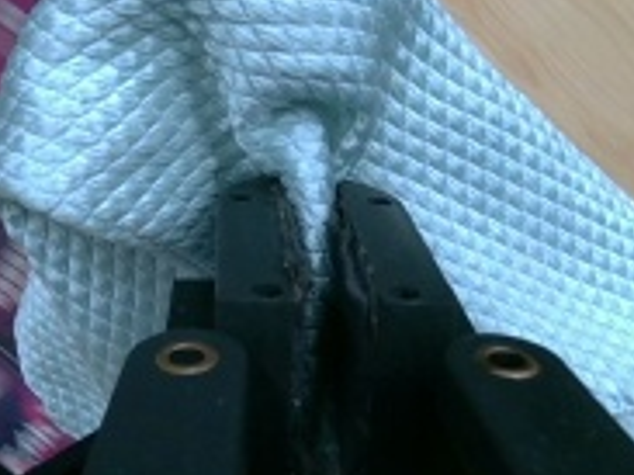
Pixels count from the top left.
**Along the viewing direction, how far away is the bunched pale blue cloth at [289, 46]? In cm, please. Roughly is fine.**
Around 10 cm.

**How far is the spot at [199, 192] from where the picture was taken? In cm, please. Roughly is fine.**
About 10 cm.

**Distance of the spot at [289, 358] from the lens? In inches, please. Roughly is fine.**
I'd say 3 in.

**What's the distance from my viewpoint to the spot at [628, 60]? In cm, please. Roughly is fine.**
35 cm, roughly.

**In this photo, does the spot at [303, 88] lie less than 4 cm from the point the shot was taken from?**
no

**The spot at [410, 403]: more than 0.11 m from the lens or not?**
no

